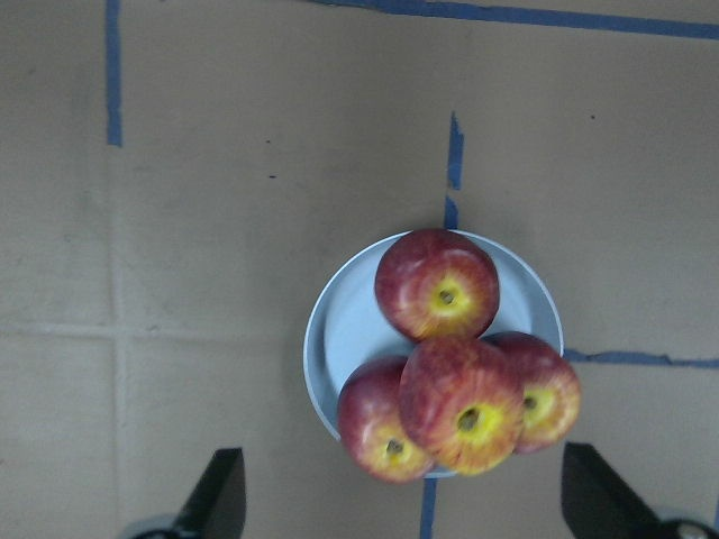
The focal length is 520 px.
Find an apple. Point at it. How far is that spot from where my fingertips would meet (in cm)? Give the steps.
Where the fingertips would meet: at (400, 459), depth ≈ 16.0 cm
Apple: at (435, 280), depth ≈ 30.4 cm
Ahead = object depth - fingertip depth = 30.4 - 16.0 = 14.4 cm
Right of the fingertips ≈ 3.1 cm
Down from the fingertips ≈ -5.3 cm
Straight-line distance = √(ahead² + right² + down²) = √(14.4² + 3.1² + (-5.3)²) = 15.7 cm
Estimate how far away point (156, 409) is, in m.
0.39
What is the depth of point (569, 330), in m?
0.39
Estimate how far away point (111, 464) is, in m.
0.40
